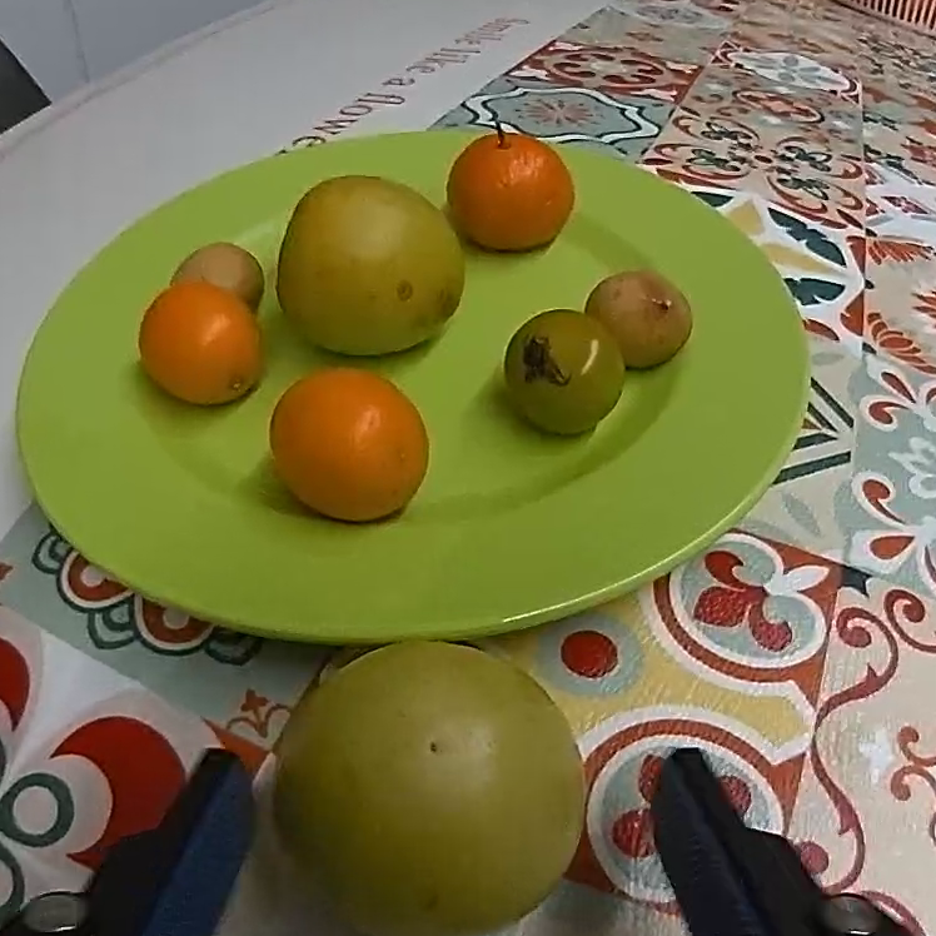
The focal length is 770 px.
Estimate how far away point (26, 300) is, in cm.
25.3
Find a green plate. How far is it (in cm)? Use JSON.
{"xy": [519, 529], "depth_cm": 15.9}
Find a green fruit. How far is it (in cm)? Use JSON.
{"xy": [429, 788], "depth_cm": 10.1}
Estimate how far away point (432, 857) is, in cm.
9.9
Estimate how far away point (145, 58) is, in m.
0.457
